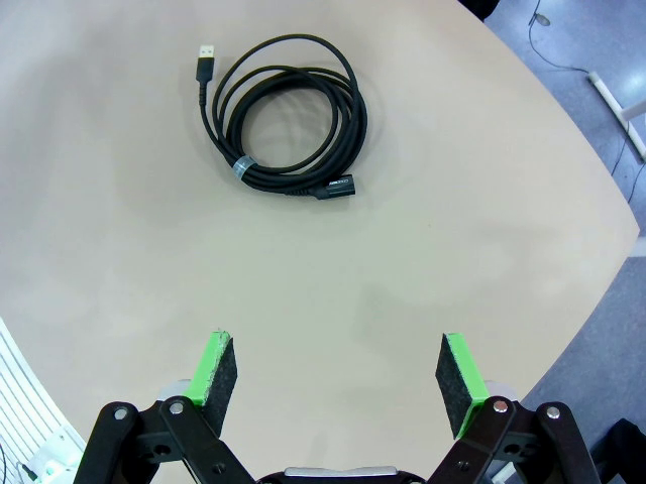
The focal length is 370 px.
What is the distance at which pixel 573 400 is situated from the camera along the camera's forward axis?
1.178m

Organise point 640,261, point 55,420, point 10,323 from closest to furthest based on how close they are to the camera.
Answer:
1. point 10,323
2. point 55,420
3. point 640,261

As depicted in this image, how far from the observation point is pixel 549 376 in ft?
3.878

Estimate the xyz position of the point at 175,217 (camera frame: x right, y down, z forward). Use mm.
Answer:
(-127, -28, 294)

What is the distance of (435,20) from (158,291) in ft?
1.219

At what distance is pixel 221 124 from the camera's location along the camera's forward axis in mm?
287

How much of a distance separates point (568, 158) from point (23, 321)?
23.11 inches

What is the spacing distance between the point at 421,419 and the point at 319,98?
0.297m

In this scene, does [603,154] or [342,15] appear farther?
[603,154]

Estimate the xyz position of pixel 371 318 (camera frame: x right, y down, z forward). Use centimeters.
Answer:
(3.9, 5.6, 29.4)

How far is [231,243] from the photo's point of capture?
0.294 meters

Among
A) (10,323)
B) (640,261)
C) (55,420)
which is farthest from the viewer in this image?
(640,261)

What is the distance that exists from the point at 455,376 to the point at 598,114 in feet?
5.824

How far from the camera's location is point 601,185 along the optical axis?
12.06 inches

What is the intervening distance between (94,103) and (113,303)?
20.0 cm

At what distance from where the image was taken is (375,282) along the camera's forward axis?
0.296 m

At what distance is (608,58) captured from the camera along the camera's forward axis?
1.264m

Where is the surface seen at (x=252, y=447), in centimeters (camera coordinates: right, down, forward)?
(-6.2, 17.4, 28.6)

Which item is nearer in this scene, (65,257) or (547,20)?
(65,257)

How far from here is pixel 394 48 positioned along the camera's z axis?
1.006 feet

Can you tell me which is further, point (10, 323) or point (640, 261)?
point (640, 261)

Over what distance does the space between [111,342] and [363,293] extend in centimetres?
23.1

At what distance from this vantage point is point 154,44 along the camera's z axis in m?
0.302
